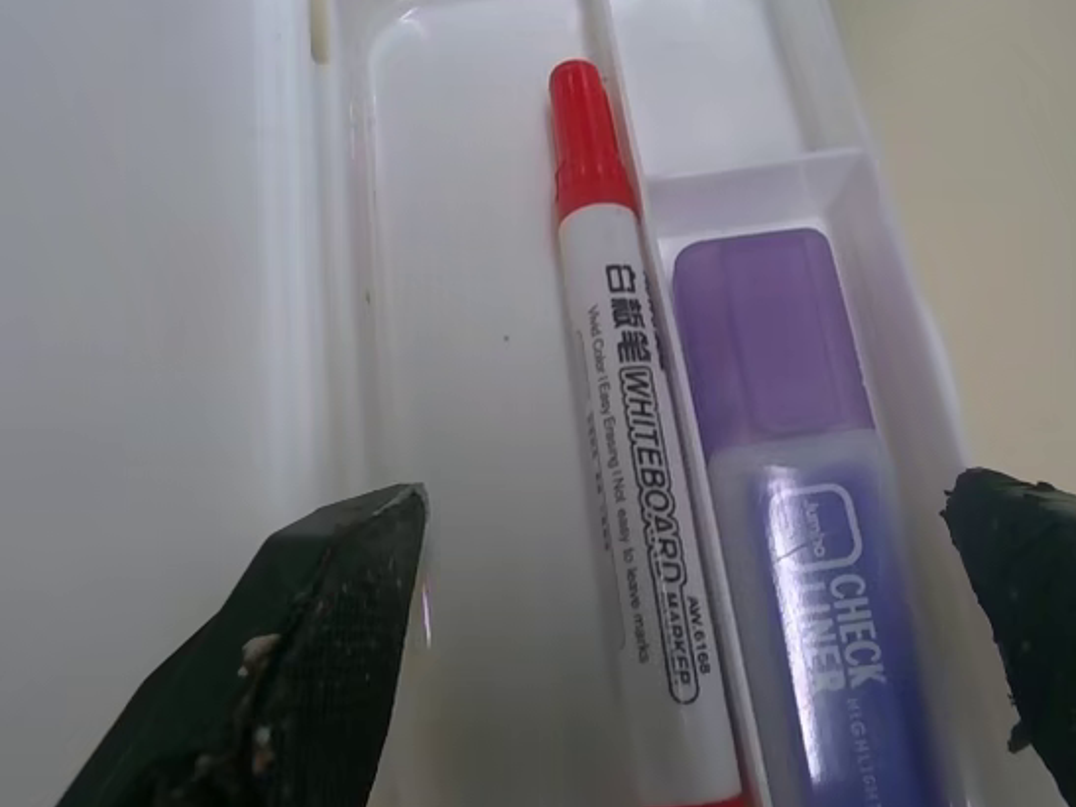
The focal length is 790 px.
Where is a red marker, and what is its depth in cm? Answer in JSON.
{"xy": [630, 556], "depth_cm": 10.6}
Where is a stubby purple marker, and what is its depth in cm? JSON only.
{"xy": [807, 556], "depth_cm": 10.4}
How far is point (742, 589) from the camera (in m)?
0.10
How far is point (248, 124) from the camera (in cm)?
13.6
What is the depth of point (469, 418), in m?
0.12
